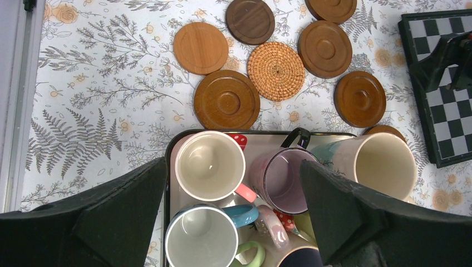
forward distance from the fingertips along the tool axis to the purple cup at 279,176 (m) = 0.125
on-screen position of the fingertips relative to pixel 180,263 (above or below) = above
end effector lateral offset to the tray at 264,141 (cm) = 4.8 to the right
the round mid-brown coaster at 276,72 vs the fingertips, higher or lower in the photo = higher
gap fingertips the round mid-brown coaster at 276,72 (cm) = 31.1
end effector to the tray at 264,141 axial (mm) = 171
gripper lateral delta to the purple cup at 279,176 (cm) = 7.3 to the right
